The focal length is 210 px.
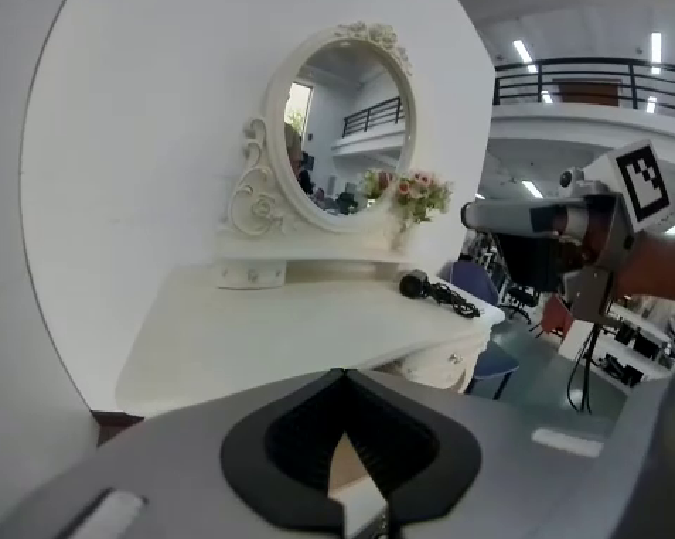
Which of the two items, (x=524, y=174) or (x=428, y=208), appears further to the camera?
(x=524, y=174)

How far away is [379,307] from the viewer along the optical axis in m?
0.538

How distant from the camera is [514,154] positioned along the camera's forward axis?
2677 mm

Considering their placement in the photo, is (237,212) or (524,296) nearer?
(237,212)

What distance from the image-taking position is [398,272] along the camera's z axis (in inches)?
28.46

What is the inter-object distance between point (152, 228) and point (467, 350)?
93.9 centimetres

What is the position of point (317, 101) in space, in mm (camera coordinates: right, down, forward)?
(-58, -484, 524)

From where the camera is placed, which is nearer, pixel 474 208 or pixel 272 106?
pixel 474 208

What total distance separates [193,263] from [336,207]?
46.5 centimetres

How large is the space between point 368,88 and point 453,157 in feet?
1.626

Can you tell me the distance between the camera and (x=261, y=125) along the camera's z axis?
46.2 centimetres

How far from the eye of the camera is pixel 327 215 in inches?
25.17

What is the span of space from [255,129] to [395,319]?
0.582 metres

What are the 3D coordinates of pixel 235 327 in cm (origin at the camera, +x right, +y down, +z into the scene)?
(-18.4, 10.5, 36.0)

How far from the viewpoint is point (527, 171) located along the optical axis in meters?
3.044

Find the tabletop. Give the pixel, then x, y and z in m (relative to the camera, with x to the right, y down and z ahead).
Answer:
(283,324), at (-0.104, 0.106, 0.400)

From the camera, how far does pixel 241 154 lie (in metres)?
0.490

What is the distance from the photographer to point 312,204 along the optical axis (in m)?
0.604
